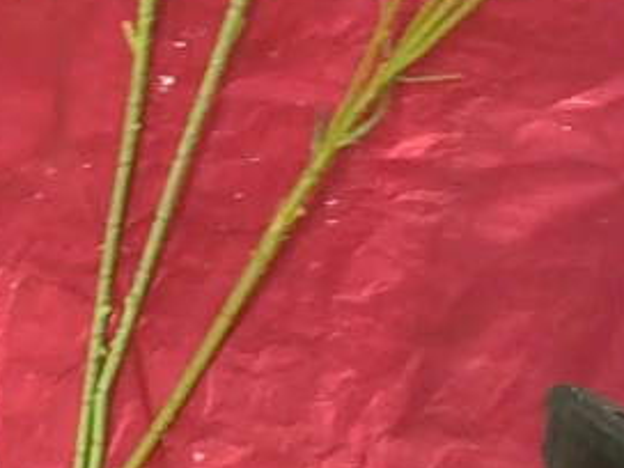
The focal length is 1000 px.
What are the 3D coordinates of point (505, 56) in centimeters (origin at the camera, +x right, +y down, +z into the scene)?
(7.2, -6.6, 38.2)

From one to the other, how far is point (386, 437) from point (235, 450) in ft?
0.207

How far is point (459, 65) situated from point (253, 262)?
4.31 inches

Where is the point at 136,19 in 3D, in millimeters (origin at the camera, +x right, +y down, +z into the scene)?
(-80, -96, 451)

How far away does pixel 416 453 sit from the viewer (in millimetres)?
360

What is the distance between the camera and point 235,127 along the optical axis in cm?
42.1

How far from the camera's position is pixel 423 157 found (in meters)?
0.385

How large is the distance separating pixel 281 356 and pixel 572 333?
11.1 centimetres

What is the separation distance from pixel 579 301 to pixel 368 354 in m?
0.079

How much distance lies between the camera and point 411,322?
1.218 ft

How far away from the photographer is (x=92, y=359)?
417mm

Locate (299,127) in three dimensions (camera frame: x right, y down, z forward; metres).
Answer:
(-0.006, -0.043, 0.408)

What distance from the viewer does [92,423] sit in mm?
411

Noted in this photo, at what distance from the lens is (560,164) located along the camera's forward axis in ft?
1.198

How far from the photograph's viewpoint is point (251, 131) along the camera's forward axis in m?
0.417

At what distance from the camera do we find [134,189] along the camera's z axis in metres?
0.432

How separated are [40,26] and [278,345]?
7.99 inches

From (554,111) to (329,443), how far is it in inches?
5.86
